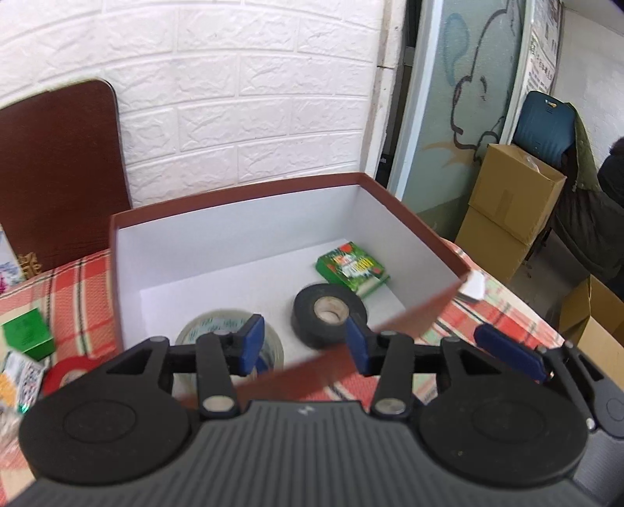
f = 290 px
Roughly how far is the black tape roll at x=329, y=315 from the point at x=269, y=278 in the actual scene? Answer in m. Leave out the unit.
0.089

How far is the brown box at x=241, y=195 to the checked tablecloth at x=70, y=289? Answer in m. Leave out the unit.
0.250

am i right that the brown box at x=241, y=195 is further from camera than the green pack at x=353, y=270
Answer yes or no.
No

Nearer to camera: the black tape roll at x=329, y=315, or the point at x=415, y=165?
black tape roll at x=329, y=315

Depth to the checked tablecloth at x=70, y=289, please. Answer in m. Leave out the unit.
0.276

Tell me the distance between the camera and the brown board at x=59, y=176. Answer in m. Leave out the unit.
0.261

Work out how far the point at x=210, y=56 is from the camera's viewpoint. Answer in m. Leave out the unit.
0.322

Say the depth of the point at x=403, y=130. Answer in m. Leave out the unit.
0.627

